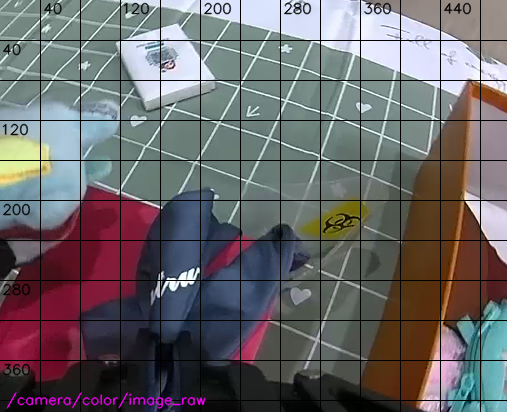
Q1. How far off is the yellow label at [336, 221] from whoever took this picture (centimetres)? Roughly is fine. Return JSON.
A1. {"value_cm": 33}

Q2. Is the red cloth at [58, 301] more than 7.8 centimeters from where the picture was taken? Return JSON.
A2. {"value": true}

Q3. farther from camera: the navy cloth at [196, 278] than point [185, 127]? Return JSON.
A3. {"value": false}

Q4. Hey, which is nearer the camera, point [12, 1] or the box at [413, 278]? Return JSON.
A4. {"value": "box at [413, 278]"}

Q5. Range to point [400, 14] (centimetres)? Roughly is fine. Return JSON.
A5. {"value_cm": 49}

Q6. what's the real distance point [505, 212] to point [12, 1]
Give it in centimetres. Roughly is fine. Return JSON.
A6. {"value_cm": 65}

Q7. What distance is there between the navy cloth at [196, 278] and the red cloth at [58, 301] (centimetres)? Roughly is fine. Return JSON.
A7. {"value_cm": 8}

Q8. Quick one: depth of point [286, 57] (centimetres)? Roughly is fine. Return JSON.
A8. {"value_cm": 42}

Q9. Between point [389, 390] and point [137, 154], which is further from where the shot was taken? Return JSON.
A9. {"value": "point [137, 154]"}

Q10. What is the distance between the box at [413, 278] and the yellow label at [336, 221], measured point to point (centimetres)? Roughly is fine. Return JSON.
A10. {"value_cm": 9}

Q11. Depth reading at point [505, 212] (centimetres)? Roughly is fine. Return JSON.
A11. {"value_cm": 34}

